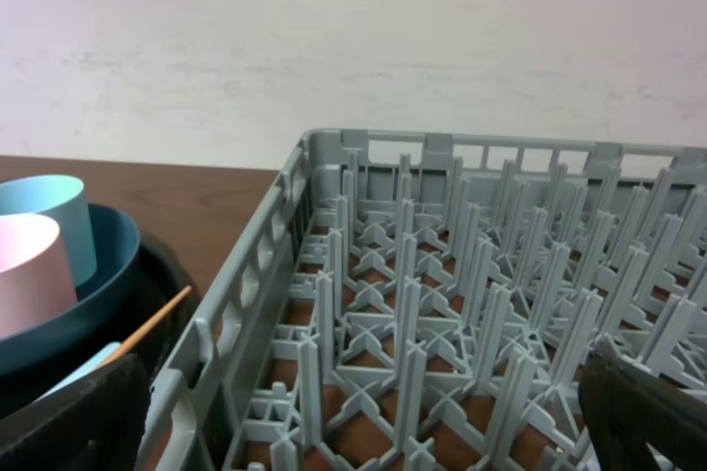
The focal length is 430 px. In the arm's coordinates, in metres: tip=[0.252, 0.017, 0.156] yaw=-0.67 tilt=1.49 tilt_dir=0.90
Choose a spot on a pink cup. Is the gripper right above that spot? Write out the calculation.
Pink cup: at (11, 285)
Going straight down, the gripper lands: below the picture
Gap right in the picture: about -0.214 m
Gap up in the picture: about 0.139 m
Picture right, in the arm's axes = (cos(yaw), sin(yaw)) = (cos(-0.67), sin(-0.67)) = (0.784, -0.621)
Picture up, in the arm's axes = (-sin(yaw), cos(yaw)) = (0.621, 0.784)
Move = gap right * picture right + gap up * picture up = -0.214 * (0.784, -0.621) + 0.139 * (0.621, 0.784) = (-0.081, 0.242) m
Goal = tip + move = (0.252, 0.017) + (-0.081, 0.242) = (0.171, 0.259) m
Length of the move = sqrt((-0.081)^2 + 0.242^2) = 0.255 m
Lined up (within 0.02 m)? 0.255 >= 0.02, so no
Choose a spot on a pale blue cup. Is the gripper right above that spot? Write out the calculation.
Pale blue cup: at (46, 194)
Going straight down, the gripper lands: below the picture
Gap right in the picture: about -0.273 m
Gap up in the picture: about 0.262 m
Picture right, in the arm's axes = (cos(yaw), sin(yaw)) = (cos(-0.67), sin(-0.67)) = (0.784, -0.621)
Picture up, in the arm's axes = (-sin(yaw), cos(yaw)) = (0.621, 0.784)
Move = gap right * picture right + gap up * picture up = -0.273 * (0.784, -0.621) + 0.262 * (0.621, 0.784) = (-0.051, 0.375) m
Goal = tip + move = (0.252, 0.017) + (-0.051, 0.375) = (0.201, 0.392) m
Length of the move = sqrt((-0.051)^2 + 0.375^2) = 0.378 m
Lined up (within 0.02 m)? 0.378 >= 0.02, so no
